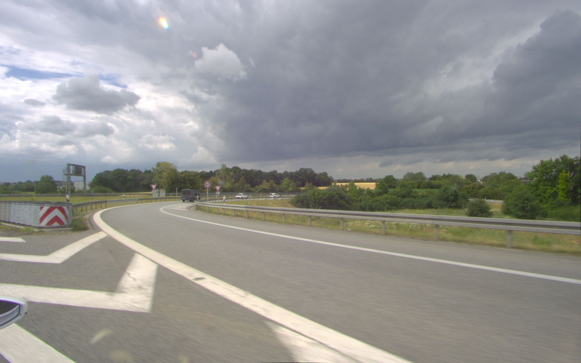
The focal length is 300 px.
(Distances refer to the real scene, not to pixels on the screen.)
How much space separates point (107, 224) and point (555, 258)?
16198mm

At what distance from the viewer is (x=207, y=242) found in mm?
9040

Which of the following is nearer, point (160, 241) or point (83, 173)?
point (160, 241)

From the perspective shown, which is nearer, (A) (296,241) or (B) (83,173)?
(A) (296,241)

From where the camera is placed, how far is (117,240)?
899 cm

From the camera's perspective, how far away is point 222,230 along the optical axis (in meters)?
12.2

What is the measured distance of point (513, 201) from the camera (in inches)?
2957

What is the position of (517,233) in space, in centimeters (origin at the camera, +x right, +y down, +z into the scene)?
(651, 129, 851)

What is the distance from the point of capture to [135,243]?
8.56 meters

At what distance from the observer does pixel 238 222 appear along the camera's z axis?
16255mm

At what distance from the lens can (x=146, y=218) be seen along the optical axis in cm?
1751

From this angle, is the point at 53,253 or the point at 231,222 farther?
the point at 231,222

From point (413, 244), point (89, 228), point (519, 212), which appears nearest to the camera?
point (413, 244)

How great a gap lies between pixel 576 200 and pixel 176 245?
106463 millimetres

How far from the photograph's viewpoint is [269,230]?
1218cm

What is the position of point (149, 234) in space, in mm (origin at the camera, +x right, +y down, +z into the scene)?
(-5003, 1612, 10469)

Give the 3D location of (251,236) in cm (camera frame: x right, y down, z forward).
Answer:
(-139, 167, 1048)

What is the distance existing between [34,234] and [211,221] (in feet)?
24.3

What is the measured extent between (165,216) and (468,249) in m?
17.8

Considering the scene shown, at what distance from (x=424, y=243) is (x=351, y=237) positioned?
2398mm

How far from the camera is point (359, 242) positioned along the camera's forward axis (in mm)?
9200

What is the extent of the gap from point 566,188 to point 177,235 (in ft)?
336

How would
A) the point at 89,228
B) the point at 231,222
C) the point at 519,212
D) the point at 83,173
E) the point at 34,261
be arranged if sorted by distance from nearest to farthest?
the point at 34,261 < the point at 89,228 < the point at 231,222 < the point at 519,212 < the point at 83,173
